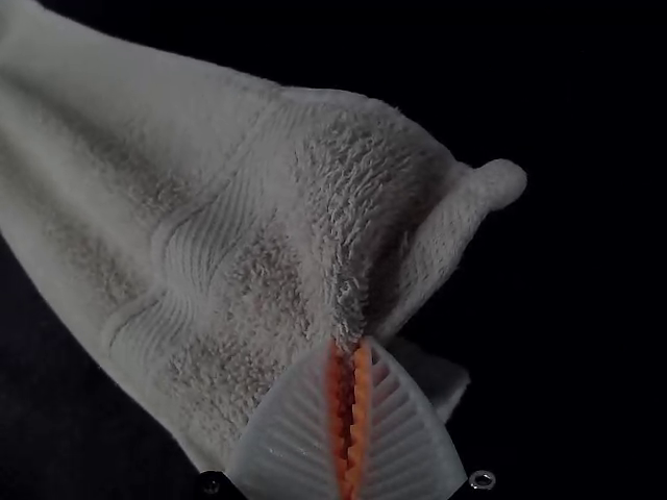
What is the distance between the camera and the point at (14, 318)? Use millimetres.
=> 324 mm
What depth would a depth sensor at the camera report for the point at (25, 360)? Use millimetres.
=> 309 mm
how far between the point at (14, 318) and the point at (48, 399)
Use millimetres.
=> 73 mm
How far does the camera sit from the point at (55, 479)? Use millimetres.
=> 273 mm
Estimate the distance between the camera and the point at (48, 399). Use millimetres.
=> 288 mm
Find the real distance, not the image one, between the point at (55, 479) and the point at (50, 416). Use millimetres.
=> 39 mm
depth of the point at (11, 405)
Use millimetres.
=> 309 mm
